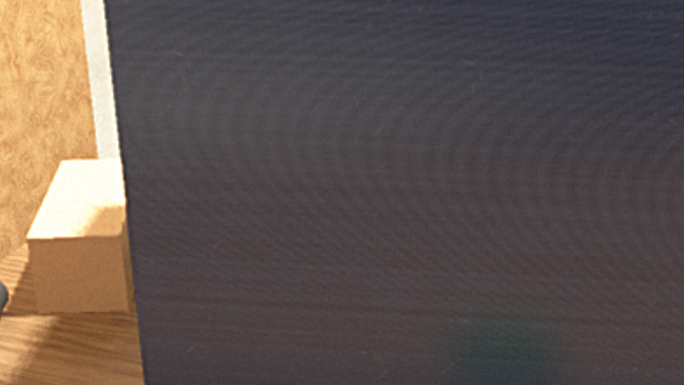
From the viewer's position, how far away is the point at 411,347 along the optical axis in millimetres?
597

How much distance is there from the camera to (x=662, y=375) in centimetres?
58.3

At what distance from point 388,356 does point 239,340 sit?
0.072 metres

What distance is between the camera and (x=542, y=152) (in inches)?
21.45

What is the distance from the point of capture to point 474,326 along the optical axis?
58.7cm

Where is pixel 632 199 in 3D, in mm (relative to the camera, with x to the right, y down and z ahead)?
(125, 3, 548)

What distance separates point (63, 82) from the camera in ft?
4.146

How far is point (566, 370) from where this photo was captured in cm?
59.0

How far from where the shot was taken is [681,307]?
566 millimetres

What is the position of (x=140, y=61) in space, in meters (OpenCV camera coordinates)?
(-0.087, -0.056, 0.556)

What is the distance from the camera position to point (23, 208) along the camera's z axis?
1230 millimetres

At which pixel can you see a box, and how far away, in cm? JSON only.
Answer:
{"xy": [82, 241], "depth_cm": 84.9}
